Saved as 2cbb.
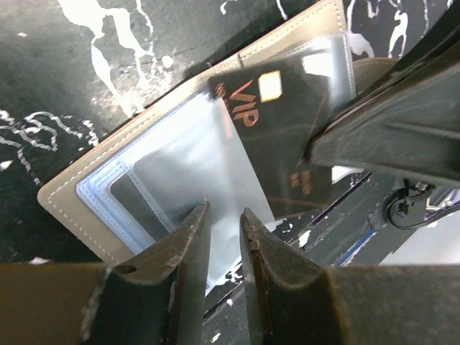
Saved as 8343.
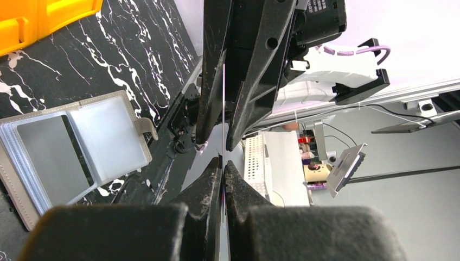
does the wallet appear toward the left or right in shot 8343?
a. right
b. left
b. left
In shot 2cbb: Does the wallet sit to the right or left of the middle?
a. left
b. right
a. left
